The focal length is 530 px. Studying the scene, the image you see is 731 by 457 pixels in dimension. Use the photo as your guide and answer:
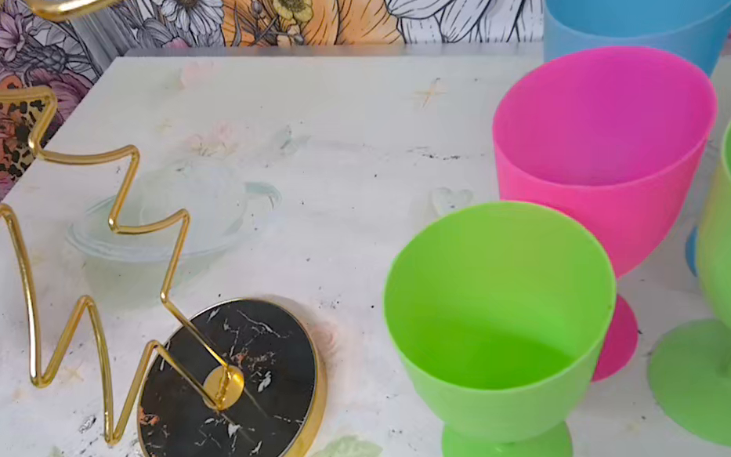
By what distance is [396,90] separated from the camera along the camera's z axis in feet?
1.887

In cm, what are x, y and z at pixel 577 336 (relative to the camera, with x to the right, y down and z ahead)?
(9.1, 4.7, 24.9)

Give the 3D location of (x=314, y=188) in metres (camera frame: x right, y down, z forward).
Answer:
(-0.054, -0.033, 0.520)

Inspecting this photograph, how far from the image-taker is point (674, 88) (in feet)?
0.884

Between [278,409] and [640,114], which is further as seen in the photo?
[278,409]

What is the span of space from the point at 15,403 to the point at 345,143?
0.402 meters

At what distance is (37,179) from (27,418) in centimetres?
35.4

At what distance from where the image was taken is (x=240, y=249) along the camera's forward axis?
494 mm

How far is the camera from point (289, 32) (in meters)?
0.708

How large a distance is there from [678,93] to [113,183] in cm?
56.0

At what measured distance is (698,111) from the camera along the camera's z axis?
0.838 ft

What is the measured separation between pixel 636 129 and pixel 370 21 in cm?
41.6

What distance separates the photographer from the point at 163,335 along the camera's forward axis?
0.450 m

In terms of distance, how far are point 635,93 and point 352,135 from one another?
0.992 feet

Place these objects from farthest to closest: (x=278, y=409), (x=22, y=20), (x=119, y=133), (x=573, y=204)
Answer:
(x=22, y=20)
(x=119, y=133)
(x=278, y=409)
(x=573, y=204)

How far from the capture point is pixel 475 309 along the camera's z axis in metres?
0.272

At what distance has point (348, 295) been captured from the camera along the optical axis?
433 millimetres

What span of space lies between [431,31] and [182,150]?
303 mm

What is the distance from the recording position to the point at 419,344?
0.248m

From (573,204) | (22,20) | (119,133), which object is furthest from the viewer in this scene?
(22,20)

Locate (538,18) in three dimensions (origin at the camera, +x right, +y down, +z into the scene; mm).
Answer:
(156, -181, 577)

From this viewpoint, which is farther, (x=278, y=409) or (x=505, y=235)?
(x=278, y=409)

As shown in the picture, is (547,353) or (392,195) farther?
(392,195)
